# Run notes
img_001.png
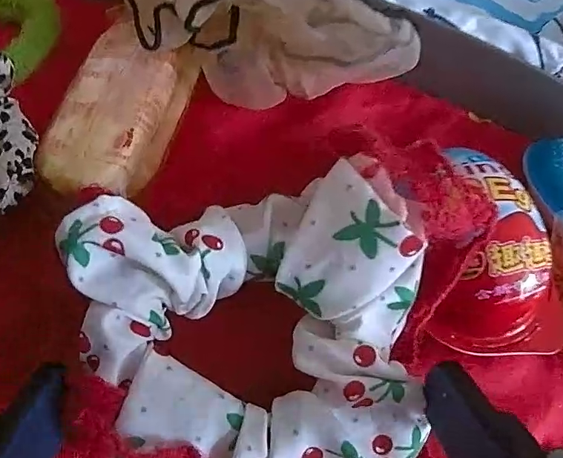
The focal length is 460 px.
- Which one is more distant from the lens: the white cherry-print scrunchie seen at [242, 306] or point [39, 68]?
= point [39, 68]
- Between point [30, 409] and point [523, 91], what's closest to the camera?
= point [30, 409]
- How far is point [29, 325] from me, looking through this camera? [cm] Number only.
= 12.0
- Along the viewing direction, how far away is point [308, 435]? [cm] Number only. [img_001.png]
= 10.5
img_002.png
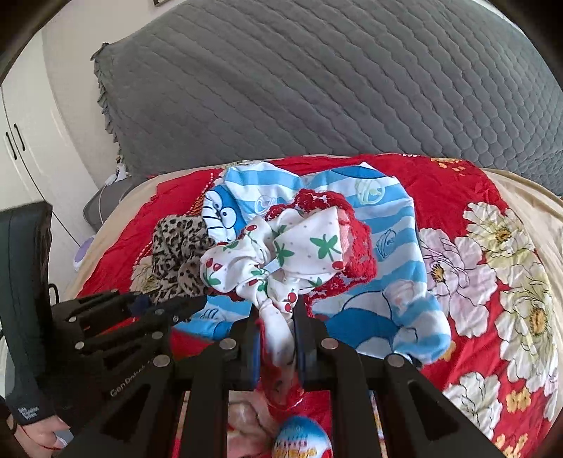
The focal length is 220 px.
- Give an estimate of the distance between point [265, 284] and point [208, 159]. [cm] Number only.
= 54.6
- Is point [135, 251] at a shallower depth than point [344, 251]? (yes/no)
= No
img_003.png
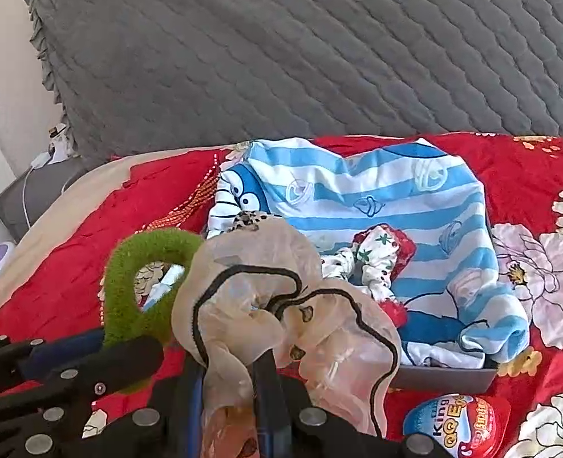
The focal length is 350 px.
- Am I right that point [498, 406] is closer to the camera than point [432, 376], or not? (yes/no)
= Yes
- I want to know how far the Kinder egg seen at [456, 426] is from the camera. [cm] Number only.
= 16.7
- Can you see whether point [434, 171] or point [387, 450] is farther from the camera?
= point [434, 171]
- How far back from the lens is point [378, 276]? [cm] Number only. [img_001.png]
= 10.3
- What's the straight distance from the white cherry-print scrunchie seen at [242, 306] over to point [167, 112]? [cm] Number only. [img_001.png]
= 6.7
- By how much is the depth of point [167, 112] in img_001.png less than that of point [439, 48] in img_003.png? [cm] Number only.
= 35.3
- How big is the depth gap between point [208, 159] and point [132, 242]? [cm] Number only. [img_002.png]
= 18.6
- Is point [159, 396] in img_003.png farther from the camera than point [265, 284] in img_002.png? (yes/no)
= No
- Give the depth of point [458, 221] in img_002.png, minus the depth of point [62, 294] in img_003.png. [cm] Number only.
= -13.1
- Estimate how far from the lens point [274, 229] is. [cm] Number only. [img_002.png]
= 11.6
